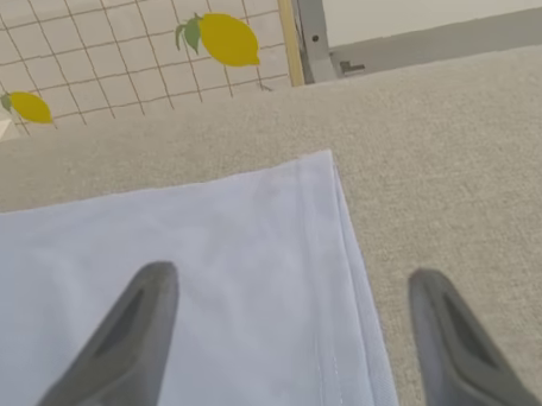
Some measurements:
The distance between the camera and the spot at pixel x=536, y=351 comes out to 8.3 in.
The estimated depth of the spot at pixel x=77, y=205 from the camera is 13.1 in.
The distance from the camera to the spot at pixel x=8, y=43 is 34.7 in.
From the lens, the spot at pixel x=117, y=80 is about 36.5 in away.
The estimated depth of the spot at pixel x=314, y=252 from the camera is 10.6 in.
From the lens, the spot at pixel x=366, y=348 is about 8.8 in away.
